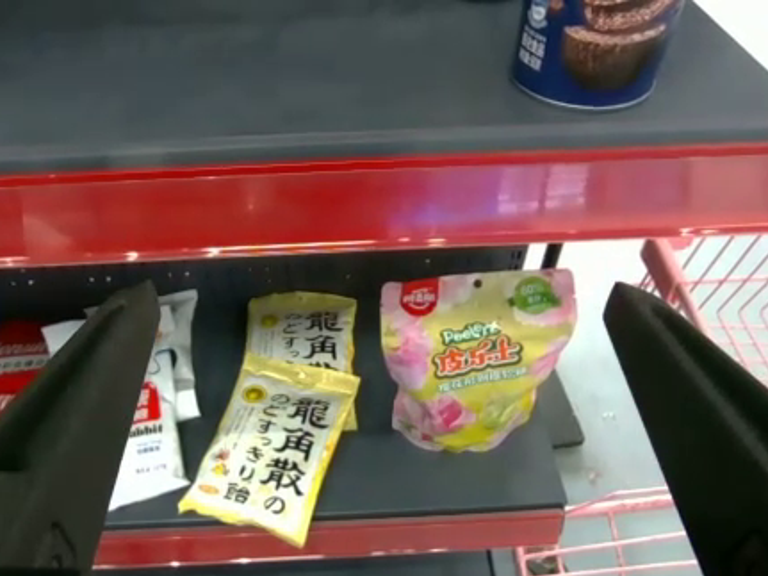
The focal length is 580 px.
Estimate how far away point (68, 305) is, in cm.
73.2
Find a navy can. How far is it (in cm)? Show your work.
Position in the image: (592, 41)
Endpoints: (517, 54), (663, 54)
Size in pixels = 663 - 517 = 146 px
Physical size ≈ 6.0 cm
Depth = focal length · physical size / size in pixels = 580 · 6.0 / 146 = 23.8 cm
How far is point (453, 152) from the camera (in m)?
0.242
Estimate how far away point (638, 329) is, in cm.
11.6
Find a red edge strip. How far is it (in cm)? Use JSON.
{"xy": [212, 544], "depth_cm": 56.7}
